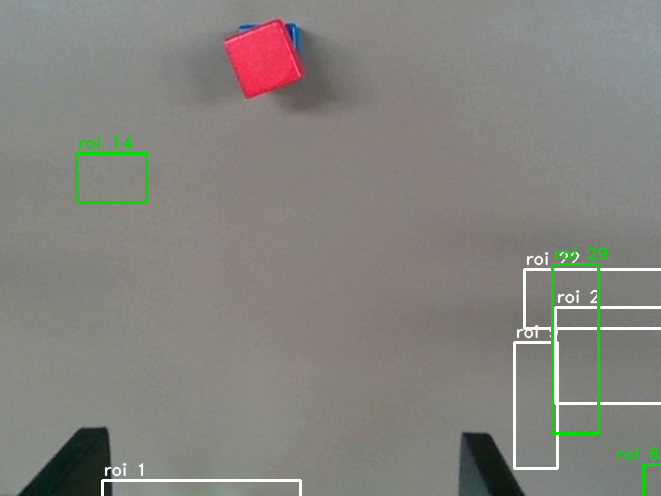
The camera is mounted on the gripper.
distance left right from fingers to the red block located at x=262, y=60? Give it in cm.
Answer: left 4.0
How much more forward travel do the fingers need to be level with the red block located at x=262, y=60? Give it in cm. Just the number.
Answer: 33.1
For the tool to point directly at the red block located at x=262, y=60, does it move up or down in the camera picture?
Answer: up
